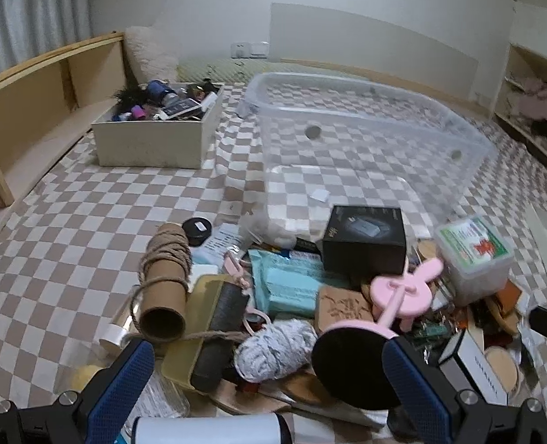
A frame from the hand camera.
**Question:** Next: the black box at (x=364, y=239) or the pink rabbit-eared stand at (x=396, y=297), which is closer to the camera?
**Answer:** the pink rabbit-eared stand

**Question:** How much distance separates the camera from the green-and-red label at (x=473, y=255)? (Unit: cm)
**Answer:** 26.3cm

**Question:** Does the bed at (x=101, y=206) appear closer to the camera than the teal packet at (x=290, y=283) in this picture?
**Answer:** no

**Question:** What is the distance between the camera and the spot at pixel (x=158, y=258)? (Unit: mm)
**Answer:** 262mm

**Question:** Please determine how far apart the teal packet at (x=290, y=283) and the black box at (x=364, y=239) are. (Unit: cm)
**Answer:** 9.9cm

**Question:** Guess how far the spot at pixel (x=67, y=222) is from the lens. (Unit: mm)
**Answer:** 381mm

